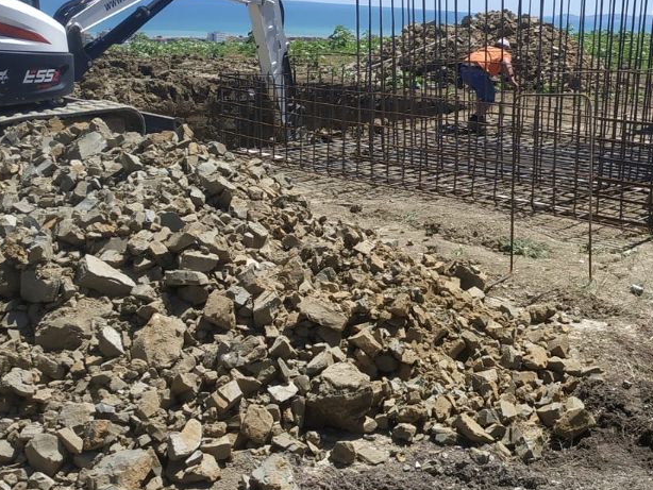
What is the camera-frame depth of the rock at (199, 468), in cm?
365.2
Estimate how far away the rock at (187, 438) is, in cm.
372.3
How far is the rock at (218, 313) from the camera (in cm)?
436.7
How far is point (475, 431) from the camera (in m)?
4.141
